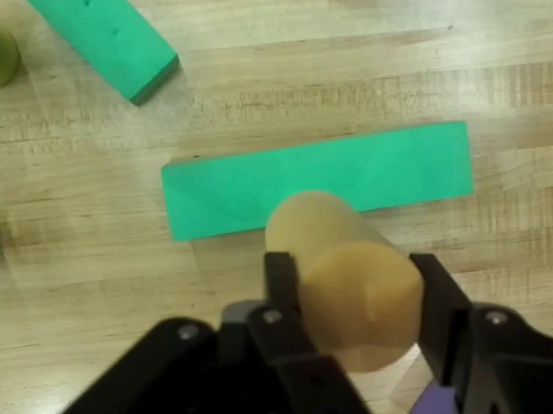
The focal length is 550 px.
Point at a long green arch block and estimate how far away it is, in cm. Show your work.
Location: (398, 167)
Edge pixels: (166, 203), (469, 158)
Span in the image = sqrt((469 - 166)^2 + (203 - 158)^2) = 306 px
Actual span: about 15.0 cm
Depth = focal length * actual span / span in the image = 550 * 15.0 / 306 = 27.0 cm
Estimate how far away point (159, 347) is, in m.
0.11
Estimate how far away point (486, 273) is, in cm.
36.3
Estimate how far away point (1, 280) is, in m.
0.34
